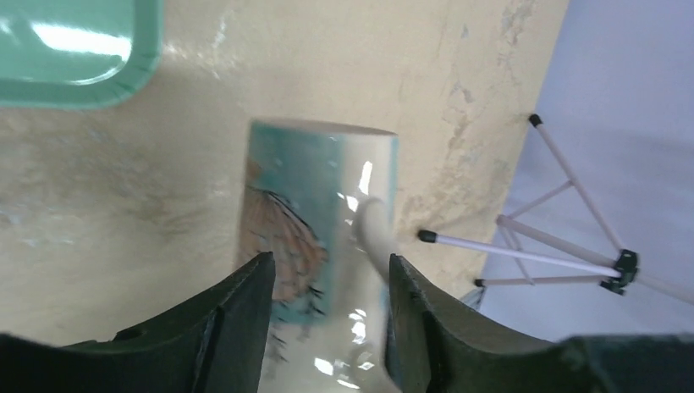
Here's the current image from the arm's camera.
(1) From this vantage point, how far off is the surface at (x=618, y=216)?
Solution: 66.9 cm.
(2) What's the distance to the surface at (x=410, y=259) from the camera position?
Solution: 59.2 cm.
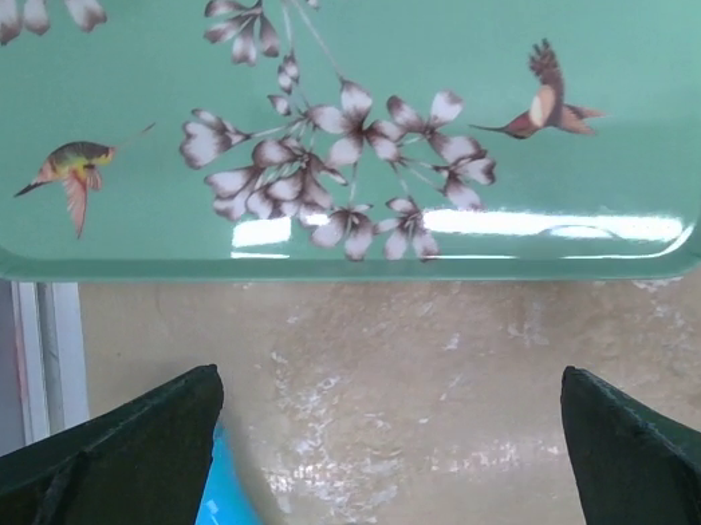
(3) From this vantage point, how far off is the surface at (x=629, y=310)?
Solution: 34.5 cm.
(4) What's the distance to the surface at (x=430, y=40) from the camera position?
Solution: 33.2 cm.
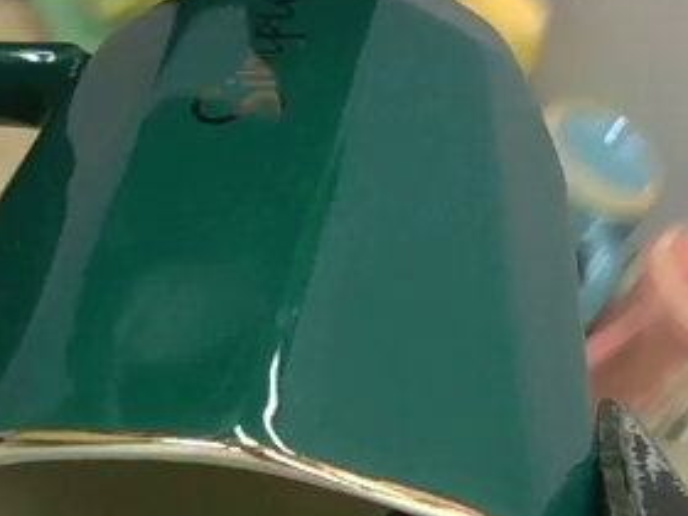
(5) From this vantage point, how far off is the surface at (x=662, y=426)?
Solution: 61.7 cm.
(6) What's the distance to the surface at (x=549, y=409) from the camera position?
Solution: 10.5 cm.
